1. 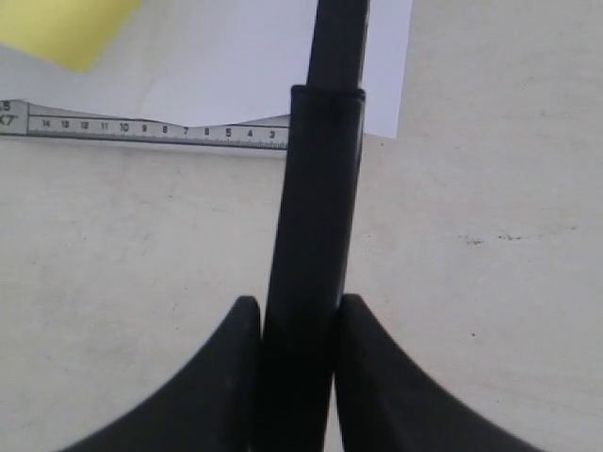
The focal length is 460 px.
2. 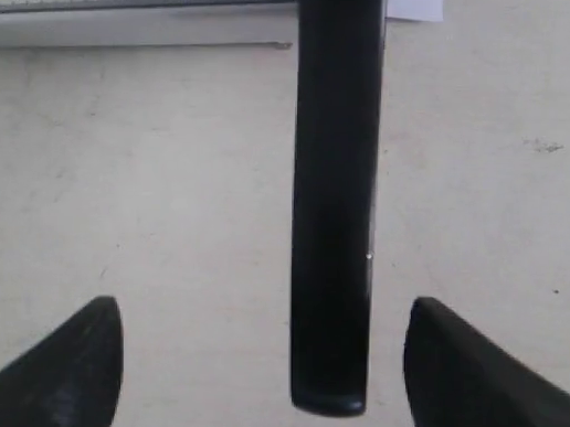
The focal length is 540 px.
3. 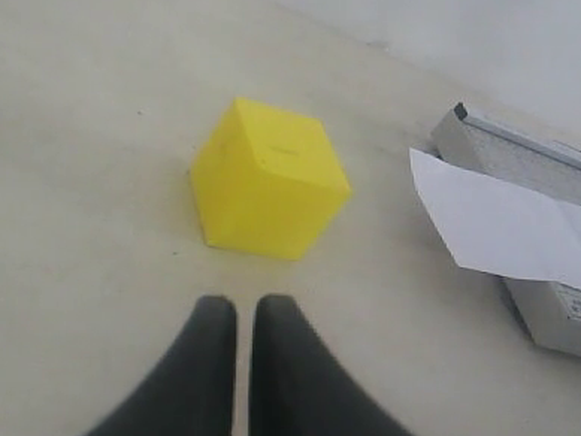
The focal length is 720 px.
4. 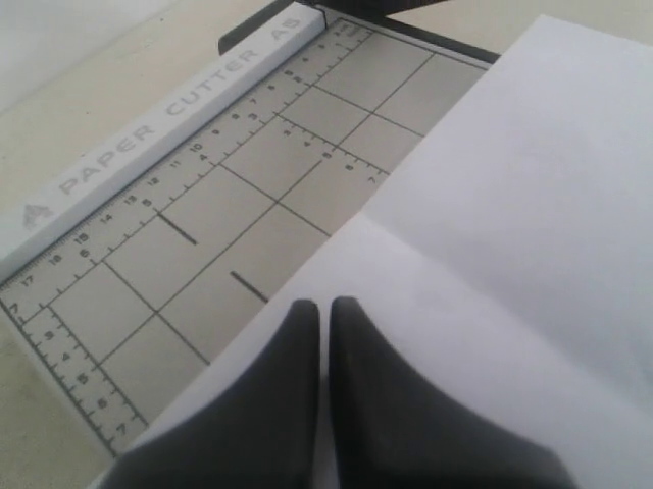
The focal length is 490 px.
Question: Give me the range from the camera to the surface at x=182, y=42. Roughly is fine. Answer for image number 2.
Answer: 188 millimetres

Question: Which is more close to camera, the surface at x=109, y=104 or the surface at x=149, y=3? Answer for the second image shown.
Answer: the surface at x=149, y=3

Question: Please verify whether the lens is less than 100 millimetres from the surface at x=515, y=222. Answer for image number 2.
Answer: no

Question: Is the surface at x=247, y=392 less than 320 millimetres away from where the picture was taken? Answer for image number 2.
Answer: yes

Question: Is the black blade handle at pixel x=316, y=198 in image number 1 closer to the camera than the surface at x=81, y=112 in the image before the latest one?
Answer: yes

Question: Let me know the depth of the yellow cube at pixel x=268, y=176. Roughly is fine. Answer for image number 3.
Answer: 363 millimetres

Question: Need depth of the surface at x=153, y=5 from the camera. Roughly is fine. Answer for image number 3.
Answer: 553 millimetres

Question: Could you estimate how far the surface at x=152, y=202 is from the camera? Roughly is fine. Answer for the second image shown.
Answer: 202 millimetres

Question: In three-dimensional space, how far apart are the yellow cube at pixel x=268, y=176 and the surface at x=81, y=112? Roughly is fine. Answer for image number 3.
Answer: 130 millimetres

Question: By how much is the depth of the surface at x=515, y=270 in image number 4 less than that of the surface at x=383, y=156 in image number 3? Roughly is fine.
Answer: 446 millimetres

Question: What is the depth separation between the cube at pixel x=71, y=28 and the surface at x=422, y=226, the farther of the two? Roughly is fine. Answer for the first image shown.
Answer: 37 millimetres

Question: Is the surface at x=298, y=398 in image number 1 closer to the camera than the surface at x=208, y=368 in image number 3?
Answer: no

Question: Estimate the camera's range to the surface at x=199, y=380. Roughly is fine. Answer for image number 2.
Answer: 200 millimetres

